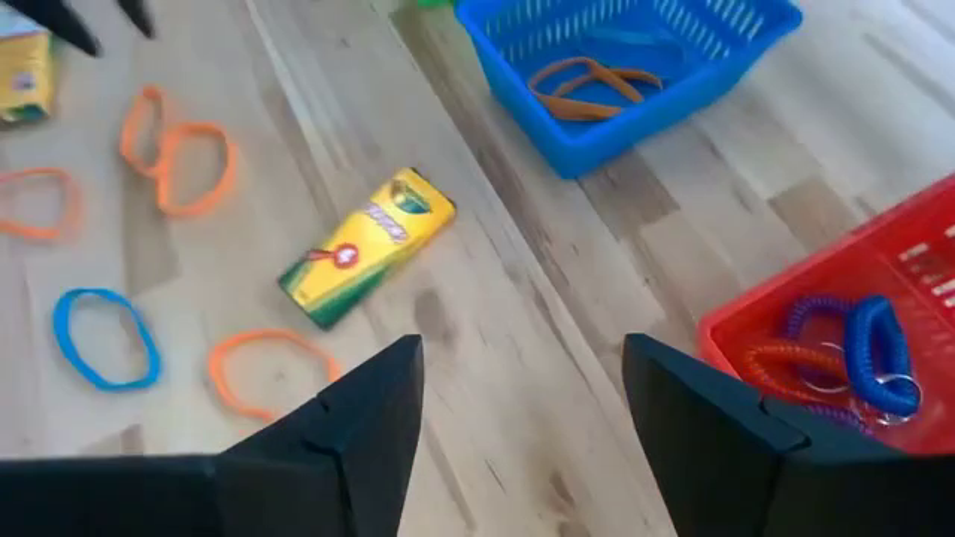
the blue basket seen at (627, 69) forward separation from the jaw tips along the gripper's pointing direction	23.1 centimetres
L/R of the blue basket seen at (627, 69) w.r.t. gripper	Right
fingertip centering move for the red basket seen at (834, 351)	Right by 15.9 centimetres, down by 6.5 centimetres
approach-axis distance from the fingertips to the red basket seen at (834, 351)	10.9 centimetres
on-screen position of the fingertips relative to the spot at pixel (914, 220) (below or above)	Below
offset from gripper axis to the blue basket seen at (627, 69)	Right by 7.7 centimetres, up by 6.6 centimetres
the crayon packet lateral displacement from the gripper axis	Left by 7.6 centimetres
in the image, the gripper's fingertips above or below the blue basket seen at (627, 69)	Below
